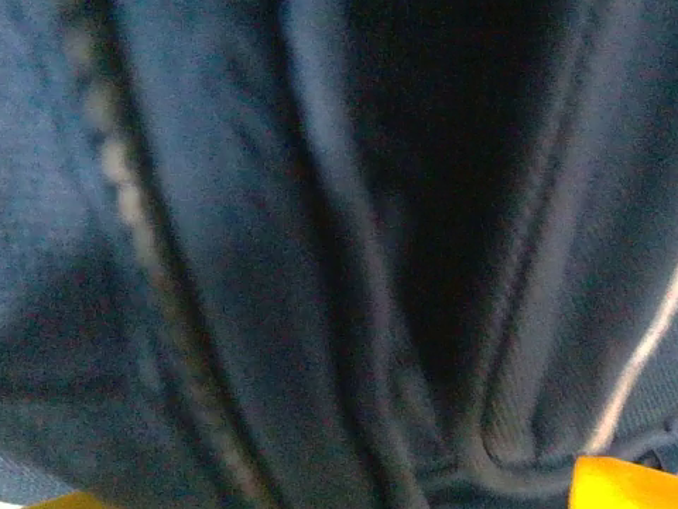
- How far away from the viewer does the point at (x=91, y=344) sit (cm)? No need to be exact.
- 8 cm.
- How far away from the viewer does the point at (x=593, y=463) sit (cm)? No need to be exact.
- 8 cm.
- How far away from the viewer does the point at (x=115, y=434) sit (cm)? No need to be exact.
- 8 cm.
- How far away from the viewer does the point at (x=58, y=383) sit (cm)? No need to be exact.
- 8 cm.
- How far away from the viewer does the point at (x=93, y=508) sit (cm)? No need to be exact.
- 7 cm.
